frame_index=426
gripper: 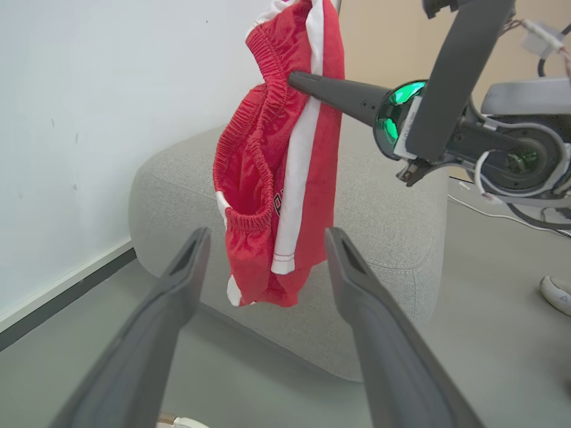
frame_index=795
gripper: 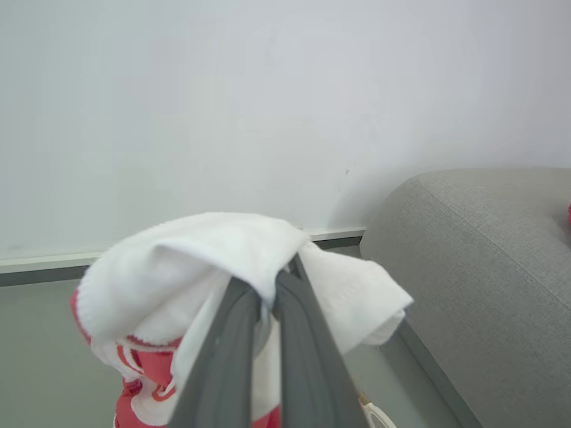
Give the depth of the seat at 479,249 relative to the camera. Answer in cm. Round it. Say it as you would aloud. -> Forty-five centimetres.
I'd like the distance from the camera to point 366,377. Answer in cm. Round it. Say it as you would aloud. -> Fifty-five centimetres.
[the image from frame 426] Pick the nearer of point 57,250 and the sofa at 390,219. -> The sofa at 390,219.
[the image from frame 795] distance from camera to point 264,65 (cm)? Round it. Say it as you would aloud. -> Forty-seven centimetres.
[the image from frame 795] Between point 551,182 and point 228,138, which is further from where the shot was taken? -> Point 551,182.
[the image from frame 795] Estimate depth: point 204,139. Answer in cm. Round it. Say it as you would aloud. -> Fifty-one centimetres.
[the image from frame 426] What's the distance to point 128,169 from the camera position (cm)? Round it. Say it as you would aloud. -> Sixty-three centimetres.
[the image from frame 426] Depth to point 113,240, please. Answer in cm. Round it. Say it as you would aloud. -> Sixty-five centimetres.
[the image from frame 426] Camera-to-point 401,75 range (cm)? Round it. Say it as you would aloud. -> One hundred thirteen centimetres.
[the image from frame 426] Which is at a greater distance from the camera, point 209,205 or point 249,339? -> Point 249,339.
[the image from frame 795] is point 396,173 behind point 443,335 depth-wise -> Yes.
